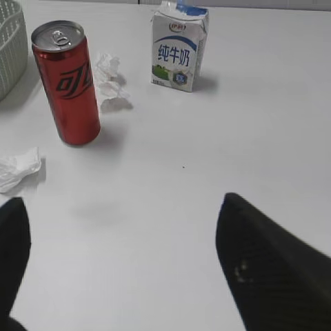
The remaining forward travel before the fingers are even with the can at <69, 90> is 25.9 cm.
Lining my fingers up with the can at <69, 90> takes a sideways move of 5.5 cm left.
